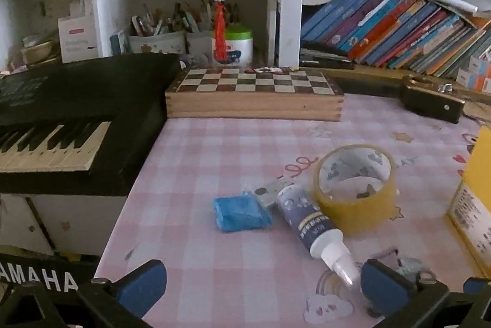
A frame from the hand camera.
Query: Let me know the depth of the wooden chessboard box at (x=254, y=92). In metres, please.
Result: 0.47 metres
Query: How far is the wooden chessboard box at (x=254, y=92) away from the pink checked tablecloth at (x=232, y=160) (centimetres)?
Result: 14 centimetres
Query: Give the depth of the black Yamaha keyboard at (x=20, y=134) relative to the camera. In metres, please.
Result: 0.42 metres
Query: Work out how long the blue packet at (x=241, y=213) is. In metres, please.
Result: 0.05 metres
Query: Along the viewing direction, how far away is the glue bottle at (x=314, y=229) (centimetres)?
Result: 26 centimetres
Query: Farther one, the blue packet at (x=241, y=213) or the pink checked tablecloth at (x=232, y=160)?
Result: the pink checked tablecloth
